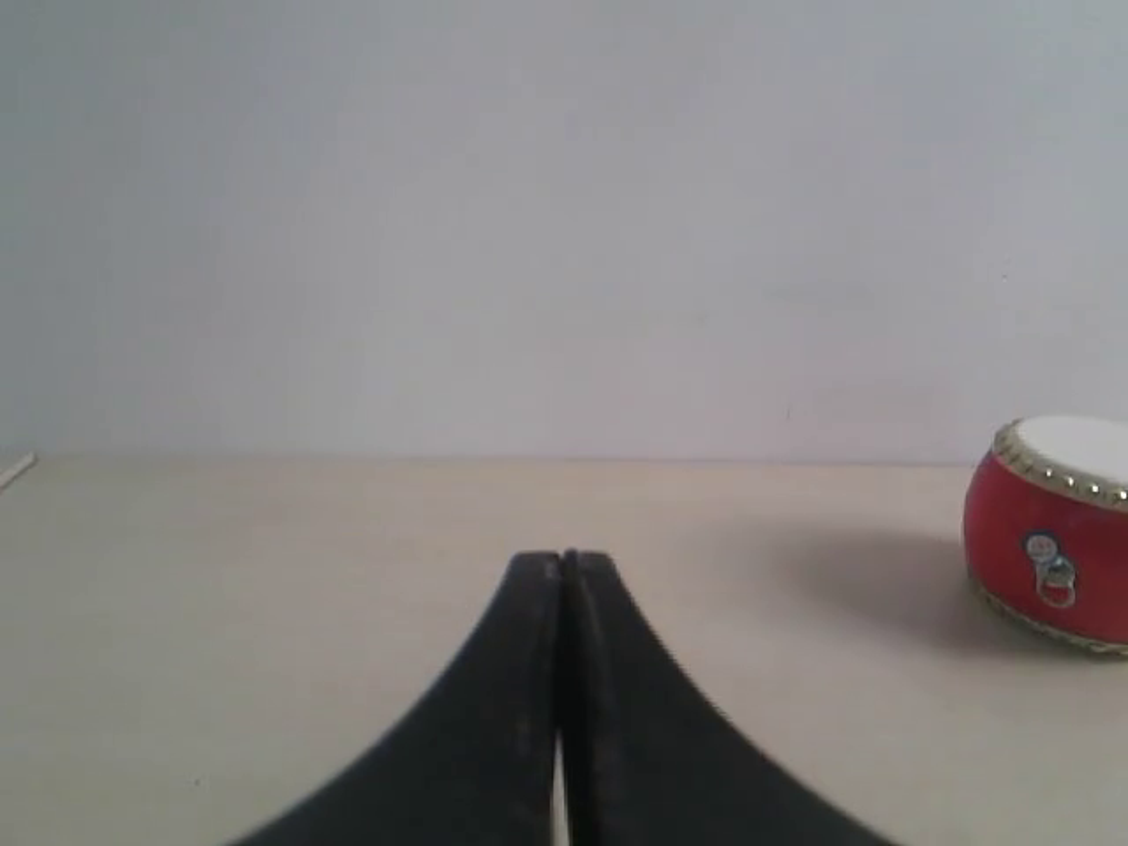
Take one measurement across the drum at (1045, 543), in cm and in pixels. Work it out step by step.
Physical span ≈ 13.0 cm
Edges: (1045, 416), (1045, 630)
Apparent span = 630 − 416 = 214 px
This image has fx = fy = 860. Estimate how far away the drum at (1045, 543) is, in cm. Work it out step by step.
Distance = focal length × physical span / apparent span = 860 × 13.0 / 214 = 52.2 cm
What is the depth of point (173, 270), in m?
0.638
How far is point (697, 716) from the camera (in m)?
0.078
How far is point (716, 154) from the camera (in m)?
0.626
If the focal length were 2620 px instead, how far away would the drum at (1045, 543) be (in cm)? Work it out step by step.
Distance = focal length × physical span / apparent span = 2620 × 13.0 / 214 = 159.2 cm
